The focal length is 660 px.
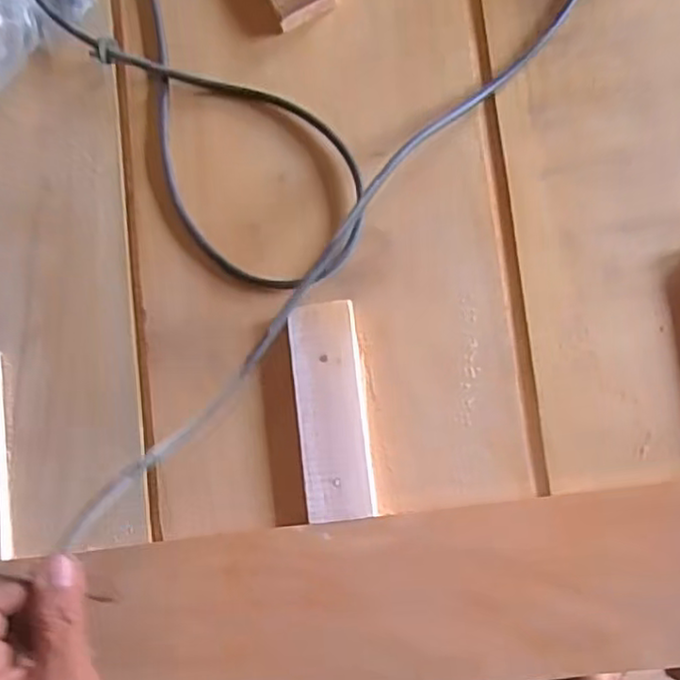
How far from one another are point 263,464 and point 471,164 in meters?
0.26

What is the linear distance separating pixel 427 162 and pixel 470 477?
0.742 feet

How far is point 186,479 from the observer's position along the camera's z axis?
0.45 m

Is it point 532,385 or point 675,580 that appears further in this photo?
point 532,385

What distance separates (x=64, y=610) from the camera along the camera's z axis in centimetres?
29.5

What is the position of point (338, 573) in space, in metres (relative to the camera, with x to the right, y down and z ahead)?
(-0.001, 0.155, 0.410)

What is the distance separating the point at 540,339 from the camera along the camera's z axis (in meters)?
0.45

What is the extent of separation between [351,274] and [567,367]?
16.1 cm

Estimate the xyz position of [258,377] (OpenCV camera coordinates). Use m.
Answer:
(-0.057, 0.030, 0.460)

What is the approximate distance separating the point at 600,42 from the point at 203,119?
0.938ft

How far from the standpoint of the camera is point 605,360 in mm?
439

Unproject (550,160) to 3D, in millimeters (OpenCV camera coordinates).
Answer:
(146, -117, 486)

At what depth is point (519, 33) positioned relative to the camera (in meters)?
0.51

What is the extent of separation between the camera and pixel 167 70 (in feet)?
1.78

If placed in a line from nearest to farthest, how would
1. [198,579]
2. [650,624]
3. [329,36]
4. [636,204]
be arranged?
1. [650,624]
2. [198,579]
3. [636,204]
4. [329,36]

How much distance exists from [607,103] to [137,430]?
40.1 centimetres

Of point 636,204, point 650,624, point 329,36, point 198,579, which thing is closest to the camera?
point 650,624

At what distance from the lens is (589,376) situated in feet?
1.44

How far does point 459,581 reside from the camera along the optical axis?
1.300 ft

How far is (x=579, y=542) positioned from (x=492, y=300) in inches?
6.77

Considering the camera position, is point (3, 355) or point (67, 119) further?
point (67, 119)

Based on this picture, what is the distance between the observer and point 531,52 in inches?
20.00

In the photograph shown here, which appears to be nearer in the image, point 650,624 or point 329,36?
point 650,624
